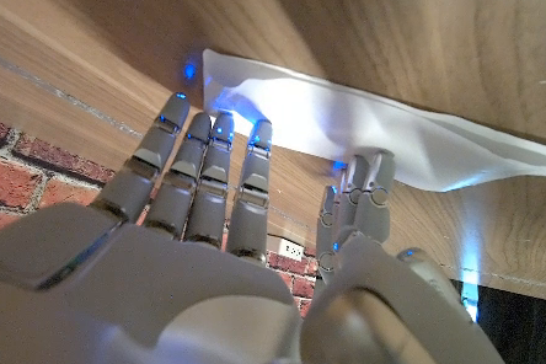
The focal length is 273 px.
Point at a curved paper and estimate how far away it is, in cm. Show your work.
Pixel: (394, 132)
Endpoints: (204, 87), (519, 175)
Apparent size = √((519 - 204)² + (175 - 87)²) = 327 px
Physical size ≈ 17.7 cm
Depth = focal length × physical size / apparent size = 273 × 17.7 / 327 = 14.8 cm
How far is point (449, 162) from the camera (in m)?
0.16
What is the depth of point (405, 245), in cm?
43.1
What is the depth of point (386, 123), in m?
0.14
